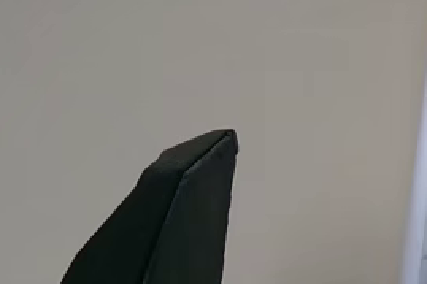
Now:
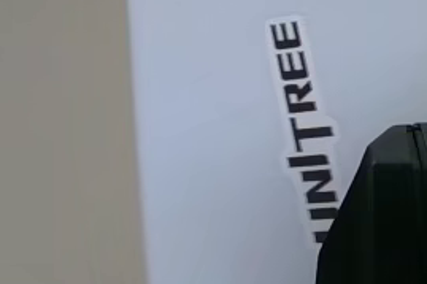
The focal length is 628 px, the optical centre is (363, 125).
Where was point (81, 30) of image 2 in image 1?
[410, 4]
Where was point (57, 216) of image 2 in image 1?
[379, 116]
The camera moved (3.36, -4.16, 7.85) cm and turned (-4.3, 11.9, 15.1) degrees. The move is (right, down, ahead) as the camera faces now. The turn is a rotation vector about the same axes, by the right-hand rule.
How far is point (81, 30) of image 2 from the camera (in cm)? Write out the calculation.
Match in image 1: (410, 4)
Lens distortion: small
Corrected for the turn = (410, 4) rotated by (4.3, -11.9, -15.1) degrees = (239, -38)
Shift in x = 239 - 81 = 158 px
Pixels from centre = 239 - 363 = -124 px
Depth = (focal length * move right - pixels from centre * move ahead) / shift = (628 * 3.36 - (-124) * 7.85) / 158 = (2110.08 - (-973.4)) / 158 = 3083.48 / 158 = 19.5 cm
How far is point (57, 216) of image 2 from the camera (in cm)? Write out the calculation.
Match in image 1: (379, 116)
Lens distortion: small
Corrected for the turn = (379, 116) rotated by (4.3, -11.9, -15.1) degrees = (239, 82)
Shift in x = 239 - 57 = 182 px
Pixels from centre = 239 - 363 = -124 px
Depth = (focal length * move right - pixels from centre * move ahead) / shift = (628 * 3.36 - (-124) * 7.85) / 182 = (2110.08 - (-973.4)) / 182 = 3083.48 / 182 = 16.9 cm
